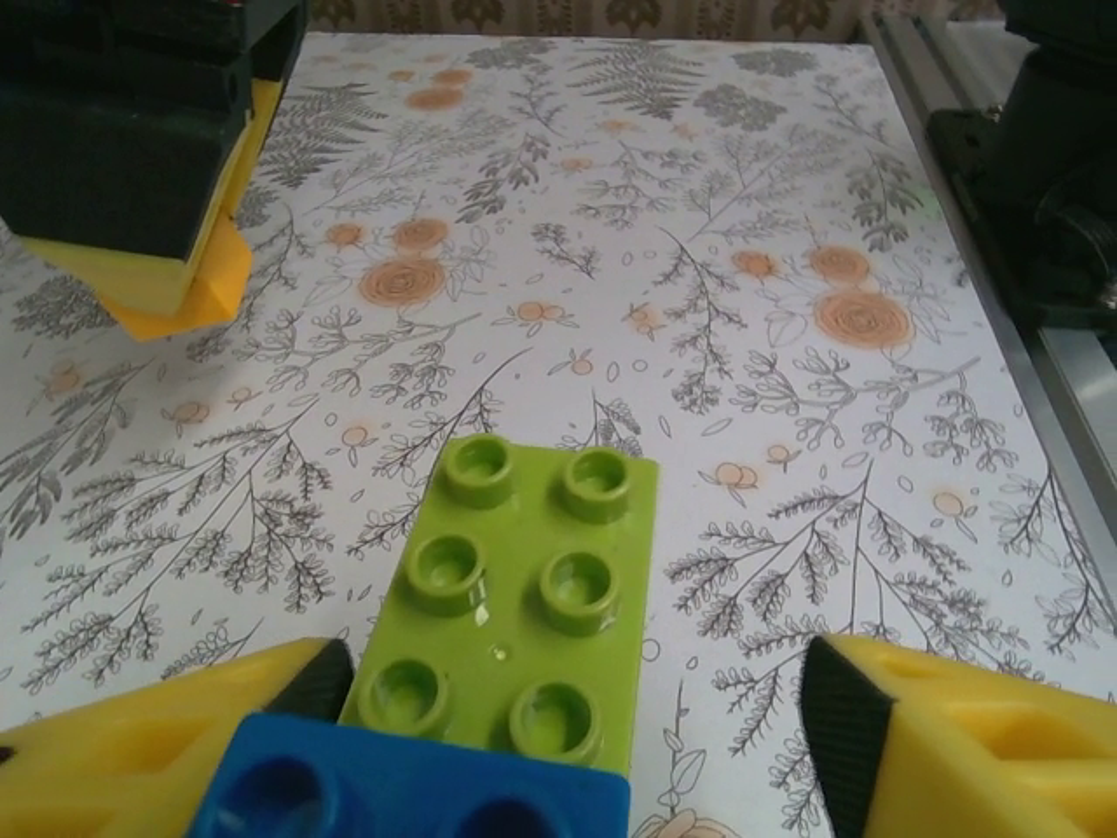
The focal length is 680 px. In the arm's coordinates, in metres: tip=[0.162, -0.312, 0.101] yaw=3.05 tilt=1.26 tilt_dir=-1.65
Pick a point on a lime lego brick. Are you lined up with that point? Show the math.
Lime lego brick: at (507, 603)
Where the gripper would land if lowered straight down: (577, 668)
Offset right in the image ≈ -0.008 m
Offset up in the image ≈ 0.001 m
Image right, in the arm's axes = (cos(yaw), sin(yaw)) = (cos(3.05), sin(3.05)) = (-0.996, 0.091)
Image up, in the arm's axes = (-sin(yaw), cos(yaw)) = (-0.091, -0.996)
Move = offset right * image right + offset up * image up = -0.008 * (-0.996, 0.091) + 0.001 * (-0.091, -0.996) = (0.008, -0.002) m
Target = tip + move = (0.162, -0.312) + (0.008, -0.002) = (0.170, -0.314) m
Length of the move = sqrt(0.008^2 + (-0.002)^2) = 0.008 m
Lined up (within 0.02 m)? 0.008 < 0.02, so yes
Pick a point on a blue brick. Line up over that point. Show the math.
Blue brick: at (411, 788)
Where the gripper would land if lowered straight down: (577, 668)
Offset right in the image ≈ -0.013 m
Offset up in the image ≈ -0.024 m
Image right, in the arm's axes = (cos(yaw), sin(yaw)) = (cos(3.05), sin(3.05)) = (-0.996, 0.091)
Image up, in the arm's axes = (-sin(yaw), cos(yaw)) = (-0.091, -0.996)
Move = offset right * image right + offset up * image up = -0.013 * (-0.996, 0.091) + (-0.024) * (-0.091, -0.996) = (0.015, 0.023) m
Target = tip + move = (0.162, -0.312) + (0.015, 0.023) = (0.177, -0.289) m
Length of the move = sqrt(0.015^2 + 0.023^2) = 0.027 m
Already lined up (within 0.02 m)? 0.027 >= 0.02, so no
